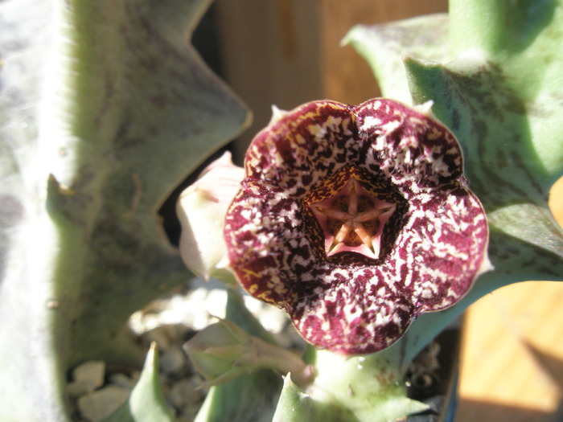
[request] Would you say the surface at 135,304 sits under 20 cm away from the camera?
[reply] yes
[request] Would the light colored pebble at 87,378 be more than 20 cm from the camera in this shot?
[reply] no
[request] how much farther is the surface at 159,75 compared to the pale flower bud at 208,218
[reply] 2.3 cm
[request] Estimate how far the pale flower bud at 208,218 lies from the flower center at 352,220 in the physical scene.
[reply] 1.8 cm
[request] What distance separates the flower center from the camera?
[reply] 10.2 cm
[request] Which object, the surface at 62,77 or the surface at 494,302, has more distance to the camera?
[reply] the surface at 494,302
